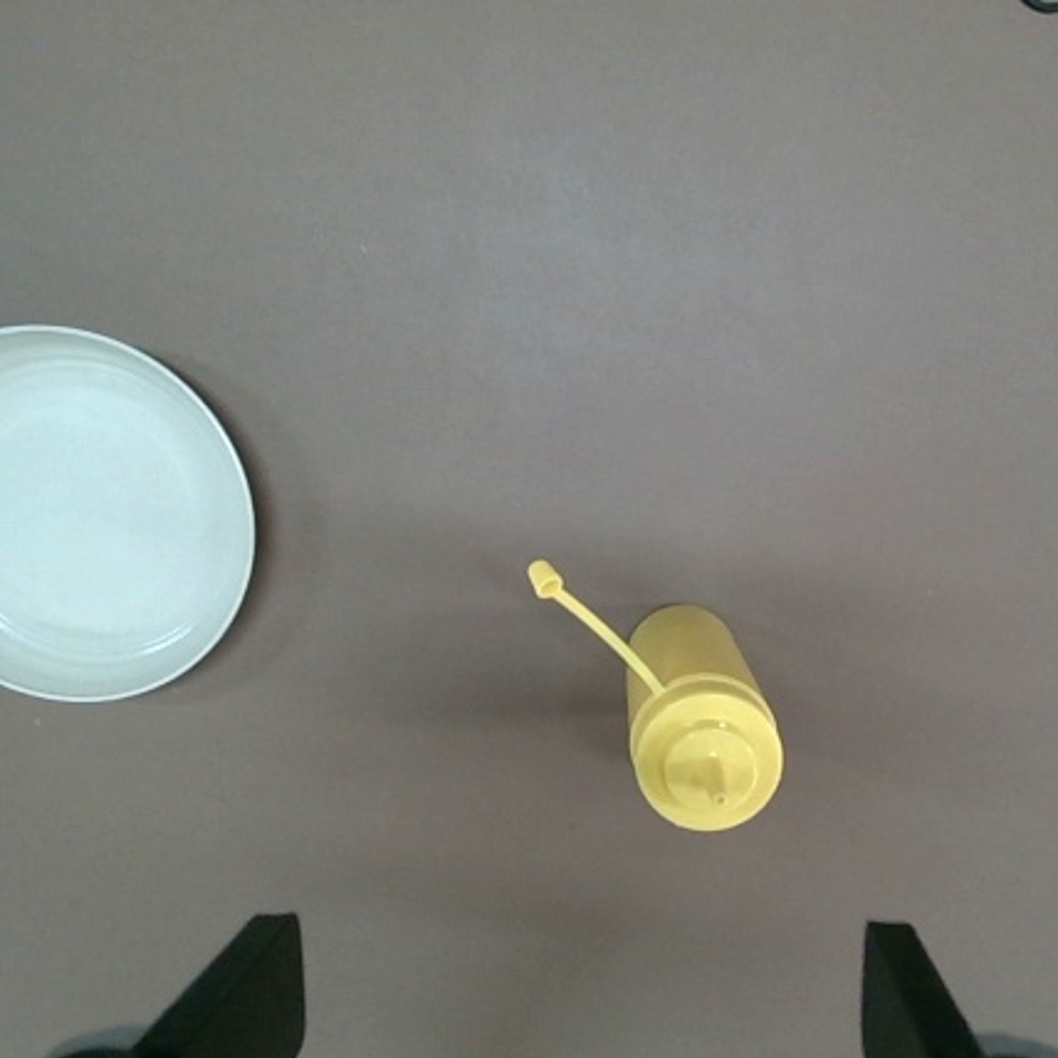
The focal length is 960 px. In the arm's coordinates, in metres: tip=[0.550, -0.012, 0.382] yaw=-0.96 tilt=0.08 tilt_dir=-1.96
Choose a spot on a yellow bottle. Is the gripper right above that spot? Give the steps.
Yellow bottle: pixel (698, 725)
Where the gripper would land: (598, 580)
Offset right in the picture ≈ 0.040 m
Offset up in the picture ≈ -0.033 m
Picture right, in the arm's axes = (cos(yaw), sin(yaw)) = (cos(-0.96), sin(-0.96)) = (0.574, -0.819)
Picture up, in the arm's axes = (-sin(yaw), cos(yaw)) = (0.819, 0.574)
Move = offset right × picture right + offset up × picture up = 0.040 × (0.574, -0.819) + (-0.033) × (0.819, 0.574) = (-0.004, -0.052) m
Target = tip + move = (0.550, -0.012) + (-0.004, -0.052) = (0.546, -0.064) m
Length of the move = √((-0.004)² + (-0.052)²) = 0.052 m
Lined up (within 0.02 m)? 0.052 ≥ 0.02, so no
